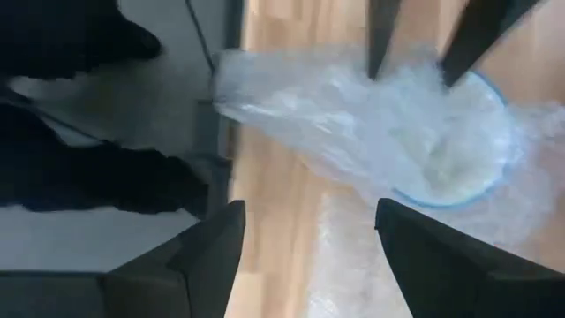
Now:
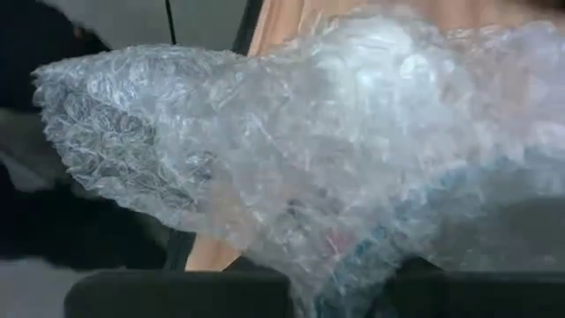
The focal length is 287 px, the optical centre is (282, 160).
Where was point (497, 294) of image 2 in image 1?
on the gripper
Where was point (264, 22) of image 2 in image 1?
out of view
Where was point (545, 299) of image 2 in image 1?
on the gripper
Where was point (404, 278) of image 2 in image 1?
on the gripper
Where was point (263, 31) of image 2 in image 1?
out of view
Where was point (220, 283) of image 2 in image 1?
on the gripper
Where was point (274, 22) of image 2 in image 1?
out of view
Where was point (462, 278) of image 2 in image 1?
on the gripper
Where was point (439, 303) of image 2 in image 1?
on the gripper
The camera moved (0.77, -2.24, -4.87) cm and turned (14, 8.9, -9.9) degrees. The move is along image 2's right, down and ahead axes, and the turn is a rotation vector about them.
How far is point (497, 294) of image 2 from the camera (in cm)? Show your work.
In image 1: it moves with the camera, so can't triangulate
Estimated depth ≈ 3.4 cm
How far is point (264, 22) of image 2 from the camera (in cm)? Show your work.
In image 1: out of view, so can't triangulate
Estimated depth ≈ 40.0 cm
